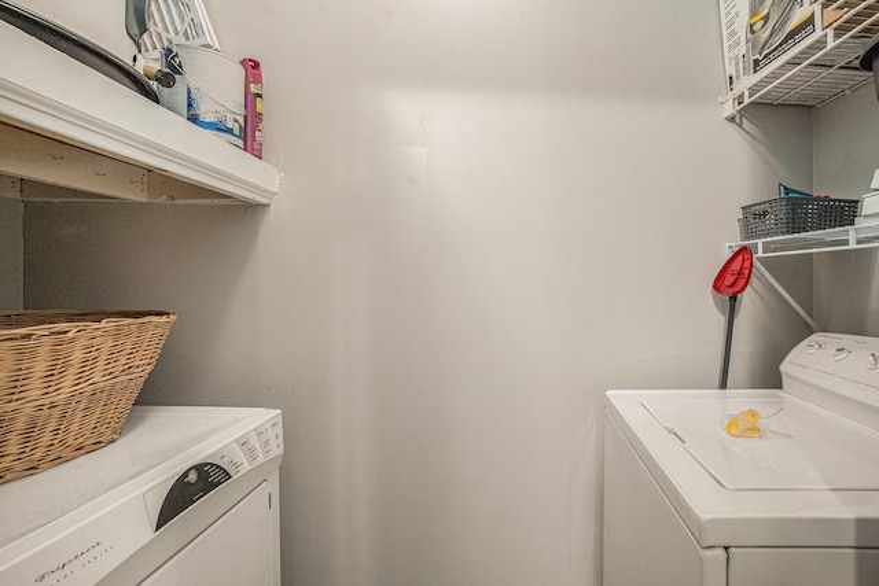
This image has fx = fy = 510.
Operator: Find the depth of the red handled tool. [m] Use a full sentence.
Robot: The camera is separated from the red handled tool by 1.57 metres.
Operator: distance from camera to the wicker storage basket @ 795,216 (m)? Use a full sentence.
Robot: In this image, the depth of the wicker storage basket @ 795,216 is roughly 1.37 metres.
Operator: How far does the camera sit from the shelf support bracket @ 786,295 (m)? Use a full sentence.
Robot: The picture puts the shelf support bracket @ 786,295 at a depth of 1.62 metres.
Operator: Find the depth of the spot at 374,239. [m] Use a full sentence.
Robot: The distance from the camera to the spot at 374,239 is 1.66 metres.
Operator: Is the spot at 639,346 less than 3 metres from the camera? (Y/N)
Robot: Y
